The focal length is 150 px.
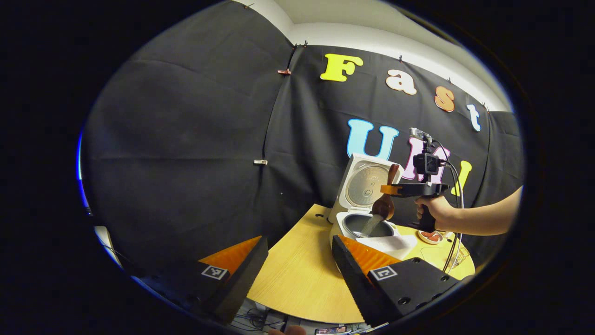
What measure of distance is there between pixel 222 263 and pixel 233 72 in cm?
81.6

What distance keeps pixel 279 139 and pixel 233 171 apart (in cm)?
40.2

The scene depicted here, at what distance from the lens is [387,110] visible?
767 millimetres

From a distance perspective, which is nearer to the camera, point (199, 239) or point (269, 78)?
point (199, 239)

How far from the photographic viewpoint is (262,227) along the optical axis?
3.627 ft

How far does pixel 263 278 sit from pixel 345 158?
2.767ft

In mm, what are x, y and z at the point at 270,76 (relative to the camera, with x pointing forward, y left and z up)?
(773, 181, 696)

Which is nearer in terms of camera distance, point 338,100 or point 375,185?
point 375,185

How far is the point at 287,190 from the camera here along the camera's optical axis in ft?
3.443

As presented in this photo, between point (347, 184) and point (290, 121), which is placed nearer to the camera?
point (347, 184)

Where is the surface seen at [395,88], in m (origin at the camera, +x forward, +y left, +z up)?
(0.707, -0.674, 0.649)

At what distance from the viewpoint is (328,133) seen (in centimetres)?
91.7

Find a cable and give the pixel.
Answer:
(456, 244)

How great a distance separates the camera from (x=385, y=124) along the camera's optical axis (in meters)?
0.791

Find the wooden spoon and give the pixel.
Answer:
[385, 207]

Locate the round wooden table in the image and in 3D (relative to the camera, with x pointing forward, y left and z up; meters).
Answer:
[288, 279], at (0.327, 0.029, -0.363)

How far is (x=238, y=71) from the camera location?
0.551 metres

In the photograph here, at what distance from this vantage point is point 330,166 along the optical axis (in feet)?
3.073

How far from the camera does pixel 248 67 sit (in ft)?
1.945

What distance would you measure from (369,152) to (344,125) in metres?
0.252

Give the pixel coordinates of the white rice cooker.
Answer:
[353,232]
